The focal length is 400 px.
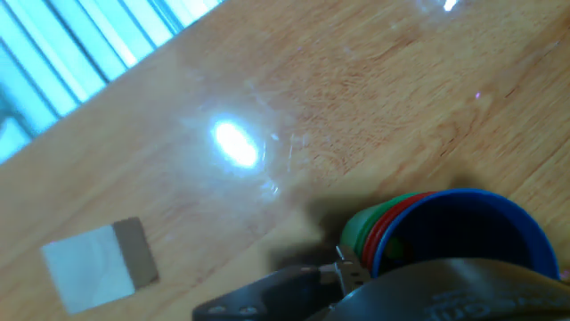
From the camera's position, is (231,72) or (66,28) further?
(66,28)

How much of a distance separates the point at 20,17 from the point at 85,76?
0.07 metres

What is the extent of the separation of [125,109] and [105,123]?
0.02m

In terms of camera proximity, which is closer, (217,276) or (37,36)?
(217,276)

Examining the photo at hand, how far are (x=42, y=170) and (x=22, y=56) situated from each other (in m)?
0.12

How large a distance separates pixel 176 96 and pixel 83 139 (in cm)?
7.9

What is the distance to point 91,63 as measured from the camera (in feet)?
1.17

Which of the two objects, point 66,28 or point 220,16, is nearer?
point 220,16

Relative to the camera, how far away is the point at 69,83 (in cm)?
36.0

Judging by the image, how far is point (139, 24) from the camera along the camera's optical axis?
35.0cm

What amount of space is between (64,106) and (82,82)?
0.03m

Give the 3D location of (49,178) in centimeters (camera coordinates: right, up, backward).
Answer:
(-18.5, -1.3, -31.1)

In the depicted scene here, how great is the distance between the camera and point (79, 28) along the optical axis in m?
0.35

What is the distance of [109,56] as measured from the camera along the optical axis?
35.5 centimetres

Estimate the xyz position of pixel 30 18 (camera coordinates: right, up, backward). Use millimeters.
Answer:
(-227, 126, -352)

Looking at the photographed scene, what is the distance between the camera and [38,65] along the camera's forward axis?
14.08 inches

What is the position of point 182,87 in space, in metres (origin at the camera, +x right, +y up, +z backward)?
(-0.082, 0.056, -0.305)

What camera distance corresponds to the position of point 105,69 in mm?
357

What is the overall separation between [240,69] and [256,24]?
1.37 inches

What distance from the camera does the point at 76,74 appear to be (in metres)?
0.36

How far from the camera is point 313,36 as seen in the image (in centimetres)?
30.0
